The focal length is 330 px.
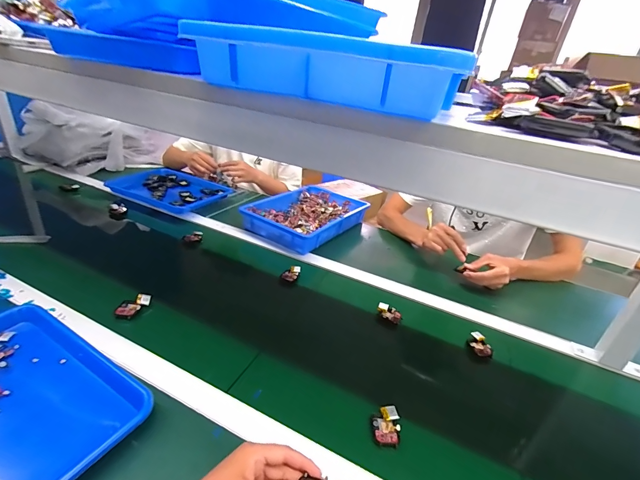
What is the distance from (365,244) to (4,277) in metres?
0.851

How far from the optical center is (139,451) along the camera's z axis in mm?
412

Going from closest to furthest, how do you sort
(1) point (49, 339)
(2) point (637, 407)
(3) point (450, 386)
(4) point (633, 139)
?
(4) point (633, 139), (1) point (49, 339), (2) point (637, 407), (3) point (450, 386)

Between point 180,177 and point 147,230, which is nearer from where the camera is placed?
point 180,177

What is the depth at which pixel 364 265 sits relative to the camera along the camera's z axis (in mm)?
1032

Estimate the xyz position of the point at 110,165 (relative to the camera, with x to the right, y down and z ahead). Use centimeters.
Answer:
(-73.9, -26.3, 116.9)

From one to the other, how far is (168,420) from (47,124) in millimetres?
1141

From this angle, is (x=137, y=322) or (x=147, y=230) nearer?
(x=137, y=322)

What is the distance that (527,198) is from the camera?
0.775 feet

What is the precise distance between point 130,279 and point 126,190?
0.541m

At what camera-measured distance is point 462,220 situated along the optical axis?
3.307 ft

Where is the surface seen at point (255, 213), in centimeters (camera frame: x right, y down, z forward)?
(-17.8, -7.5, 92.1)

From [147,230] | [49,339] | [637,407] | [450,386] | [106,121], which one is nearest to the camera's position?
[49,339]

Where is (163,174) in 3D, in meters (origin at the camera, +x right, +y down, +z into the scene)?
(-0.528, -0.219, 1.117)

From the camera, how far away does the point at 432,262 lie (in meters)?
0.982

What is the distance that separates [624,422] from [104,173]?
154.0cm

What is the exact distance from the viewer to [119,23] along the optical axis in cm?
33.8

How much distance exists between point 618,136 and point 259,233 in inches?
30.98

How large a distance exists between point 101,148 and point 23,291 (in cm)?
68.4

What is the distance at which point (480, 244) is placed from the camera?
39.40 inches

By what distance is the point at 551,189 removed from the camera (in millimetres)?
228

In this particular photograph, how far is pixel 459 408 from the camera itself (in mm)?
952

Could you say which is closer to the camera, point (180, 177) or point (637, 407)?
point (637, 407)
